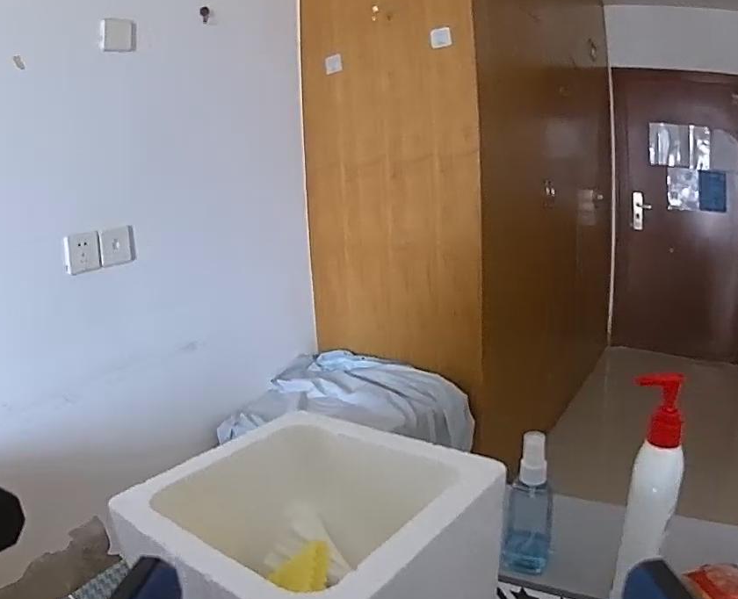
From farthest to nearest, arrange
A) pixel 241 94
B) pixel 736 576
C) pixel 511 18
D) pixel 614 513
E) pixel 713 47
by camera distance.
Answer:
pixel 713 47, pixel 511 18, pixel 241 94, pixel 614 513, pixel 736 576

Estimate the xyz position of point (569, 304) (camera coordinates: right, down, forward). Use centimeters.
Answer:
(95.9, 0.0, 247.2)

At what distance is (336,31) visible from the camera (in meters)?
1.563

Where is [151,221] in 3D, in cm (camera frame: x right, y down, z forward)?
(-53.4, -20.9, 125.4)

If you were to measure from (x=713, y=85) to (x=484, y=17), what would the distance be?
8.531 feet

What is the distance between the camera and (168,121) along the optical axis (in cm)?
126.6

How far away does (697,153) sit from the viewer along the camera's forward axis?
310.1cm

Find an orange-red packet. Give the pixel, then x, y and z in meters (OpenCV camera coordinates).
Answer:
(730, 588), at (0.298, 0.222, 0.319)

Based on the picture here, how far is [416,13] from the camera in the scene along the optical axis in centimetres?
141.6

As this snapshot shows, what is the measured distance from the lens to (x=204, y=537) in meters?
0.319

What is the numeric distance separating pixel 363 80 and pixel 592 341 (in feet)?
7.367

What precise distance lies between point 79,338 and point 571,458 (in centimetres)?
190.7

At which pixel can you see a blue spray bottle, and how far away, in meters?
[528,514], 0.413 meters

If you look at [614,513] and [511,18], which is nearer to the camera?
[614,513]

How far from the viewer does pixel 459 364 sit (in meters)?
1.559

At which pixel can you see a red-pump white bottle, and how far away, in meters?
(651, 487), 0.326 meters

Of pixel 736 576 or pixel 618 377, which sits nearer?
pixel 736 576

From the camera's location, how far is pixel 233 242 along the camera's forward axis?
4.873 ft

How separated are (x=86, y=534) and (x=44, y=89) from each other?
103.5cm

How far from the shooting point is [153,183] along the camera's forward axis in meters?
1.249
